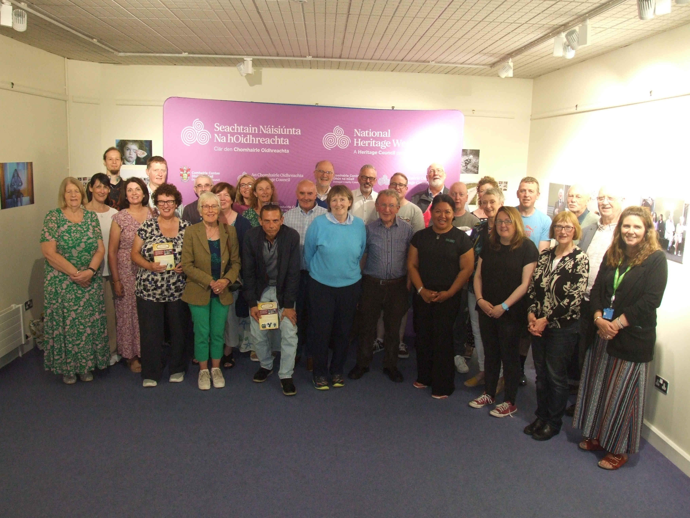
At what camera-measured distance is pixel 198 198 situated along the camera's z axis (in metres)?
4.11

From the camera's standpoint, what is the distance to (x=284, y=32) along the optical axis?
4254 mm

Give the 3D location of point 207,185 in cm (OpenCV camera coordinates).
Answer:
(-132, -70, 452)

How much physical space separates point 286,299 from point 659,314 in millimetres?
2777

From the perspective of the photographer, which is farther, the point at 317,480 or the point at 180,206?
the point at 180,206

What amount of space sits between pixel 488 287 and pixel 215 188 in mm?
2561

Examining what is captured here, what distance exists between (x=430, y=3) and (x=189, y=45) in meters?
2.58

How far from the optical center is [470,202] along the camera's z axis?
20.2 ft

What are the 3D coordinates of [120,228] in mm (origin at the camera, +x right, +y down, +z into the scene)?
(-1843, -250, 3893)

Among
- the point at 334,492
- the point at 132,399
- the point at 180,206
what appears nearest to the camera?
the point at 334,492

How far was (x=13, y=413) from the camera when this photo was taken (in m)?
3.46

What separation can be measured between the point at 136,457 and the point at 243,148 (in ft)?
11.4

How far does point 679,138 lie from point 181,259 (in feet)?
12.5

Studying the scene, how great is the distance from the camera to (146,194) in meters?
4.05

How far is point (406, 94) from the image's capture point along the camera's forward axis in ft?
19.5

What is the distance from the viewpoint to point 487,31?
160 inches

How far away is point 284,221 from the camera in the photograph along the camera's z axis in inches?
167

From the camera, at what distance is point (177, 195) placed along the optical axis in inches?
151

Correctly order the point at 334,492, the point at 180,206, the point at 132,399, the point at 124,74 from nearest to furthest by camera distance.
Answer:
the point at 334,492 → the point at 132,399 → the point at 180,206 → the point at 124,74

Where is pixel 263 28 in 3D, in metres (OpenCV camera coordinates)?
(-0.71, -2.02, 4.14)

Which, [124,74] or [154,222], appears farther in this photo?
[124,74]

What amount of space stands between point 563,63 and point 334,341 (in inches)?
152

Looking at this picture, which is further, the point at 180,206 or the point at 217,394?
the point at 180,206
